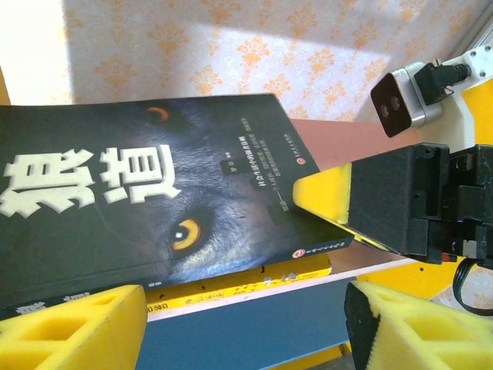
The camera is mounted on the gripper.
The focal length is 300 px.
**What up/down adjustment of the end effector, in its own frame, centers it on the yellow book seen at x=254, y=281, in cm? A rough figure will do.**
For the arm to point straight at the yellow book seen at x=254, y=281, its up/down shift in the end effector's frame is 6 centimetres down.

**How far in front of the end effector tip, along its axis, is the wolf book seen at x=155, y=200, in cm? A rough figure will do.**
Something like 8 centimetres.

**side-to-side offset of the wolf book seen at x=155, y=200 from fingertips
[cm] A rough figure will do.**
5 centimetres to the left.

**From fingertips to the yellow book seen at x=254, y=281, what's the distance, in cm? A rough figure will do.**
The fingertips are 9 centimetres from the yellow book seen at x=254, y=281.

